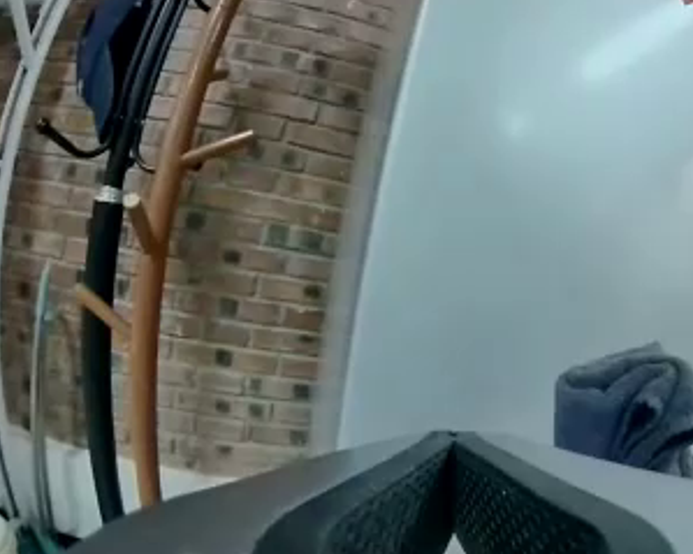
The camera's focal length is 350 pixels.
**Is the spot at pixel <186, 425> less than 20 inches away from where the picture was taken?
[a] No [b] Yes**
a

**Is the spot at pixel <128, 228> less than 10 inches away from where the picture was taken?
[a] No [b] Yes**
a

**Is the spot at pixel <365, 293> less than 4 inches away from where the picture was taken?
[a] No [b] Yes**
a

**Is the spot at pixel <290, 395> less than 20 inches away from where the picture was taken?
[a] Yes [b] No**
b

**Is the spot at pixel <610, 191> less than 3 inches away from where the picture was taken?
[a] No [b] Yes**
a

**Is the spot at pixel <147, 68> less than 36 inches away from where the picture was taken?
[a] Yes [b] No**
a

